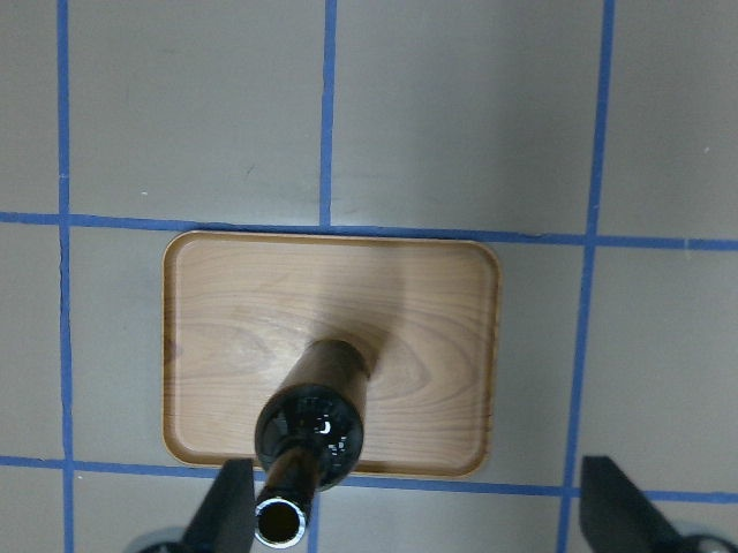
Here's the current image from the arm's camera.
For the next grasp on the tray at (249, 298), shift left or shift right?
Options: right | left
left
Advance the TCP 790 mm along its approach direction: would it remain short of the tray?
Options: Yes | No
No
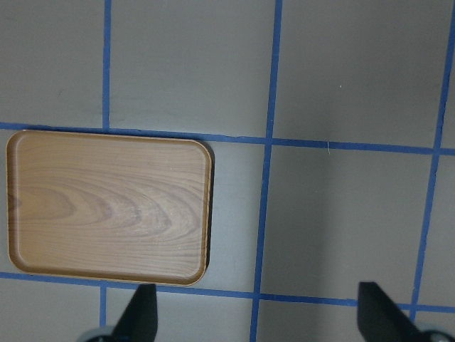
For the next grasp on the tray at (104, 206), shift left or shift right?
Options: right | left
left
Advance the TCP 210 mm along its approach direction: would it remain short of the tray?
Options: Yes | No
Yes
